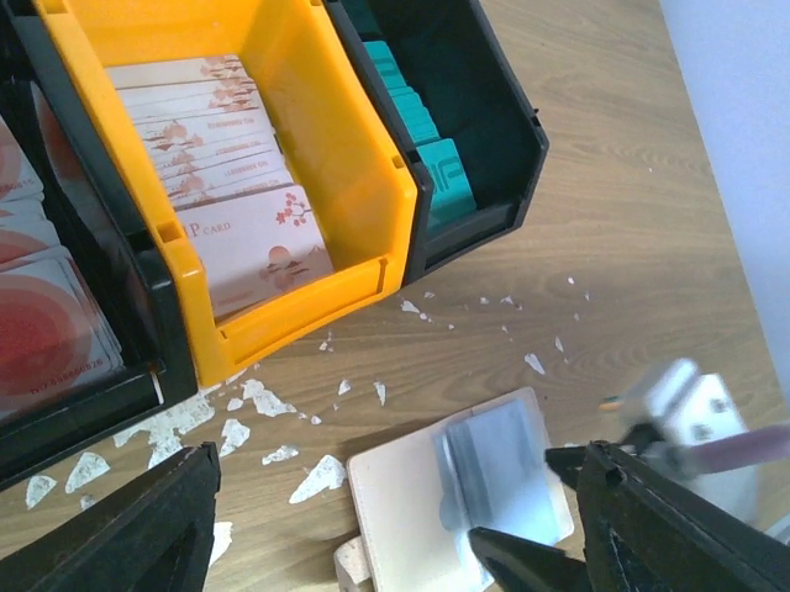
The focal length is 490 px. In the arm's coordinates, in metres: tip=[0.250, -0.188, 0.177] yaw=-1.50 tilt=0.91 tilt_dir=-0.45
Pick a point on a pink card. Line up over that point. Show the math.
Pink card: at (259, 243)
Spot straight below the gripper: (207, 465)
Offset right in the image: about 0.012 m
Offset up in the image: about 0.110 m
Image right, in the arm's axes = (cos(yaw), sin(yaw)) = (cos(-1.50), sin(-1.50)) = (0.071, -0.997)
Image up, in the arm's axes = (-sin(yaw), cos(yaw)) = (0.997, 0.071)
Move = offset right * image right + offset up * image up = 0.012 * (0.071, -0.997) + 0.110 * (0.997, 0.071) = (0.111, -0.004) m
New position = tip + move = (0.250, -0.188) + (0.111, -0.004) = (0.361, -0.192) m
Distance to move = sqrt(0.111^2 + (-0.004)^2) = 0.111 m
Lined up before moving (within 0.02 m)? 0.111 >= 0.02, so no
